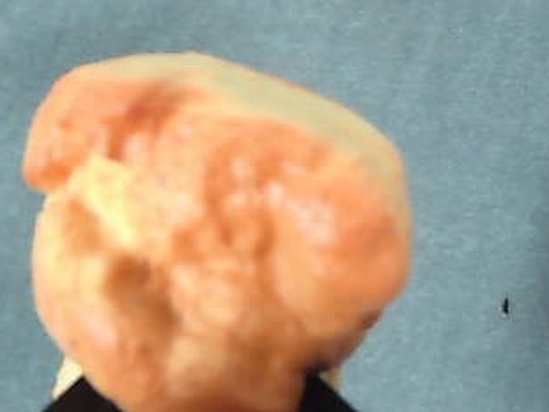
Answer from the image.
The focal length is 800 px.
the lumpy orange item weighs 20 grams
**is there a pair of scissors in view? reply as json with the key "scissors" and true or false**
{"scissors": false}

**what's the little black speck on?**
it's on the blue-grey surface.

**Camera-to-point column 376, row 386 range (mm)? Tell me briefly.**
The depth is 317 millimetres.

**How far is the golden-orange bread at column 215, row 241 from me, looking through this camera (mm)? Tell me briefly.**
The camera is 90 millimetres from the golden-orange bread at column 215, row 241.

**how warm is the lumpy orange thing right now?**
i can't tell its temperature from a photo.

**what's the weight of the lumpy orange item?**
20 grams

